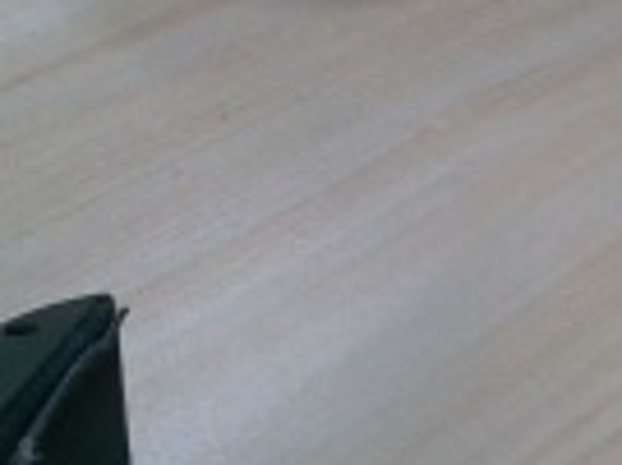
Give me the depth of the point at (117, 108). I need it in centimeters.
17.9 centimeters

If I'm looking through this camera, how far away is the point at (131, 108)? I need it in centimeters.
17.9 centimeters

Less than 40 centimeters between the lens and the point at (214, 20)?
yes

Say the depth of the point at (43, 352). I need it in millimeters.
85 millimeters

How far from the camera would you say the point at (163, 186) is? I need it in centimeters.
17.2 centimeters

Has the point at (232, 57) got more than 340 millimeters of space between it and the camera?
no

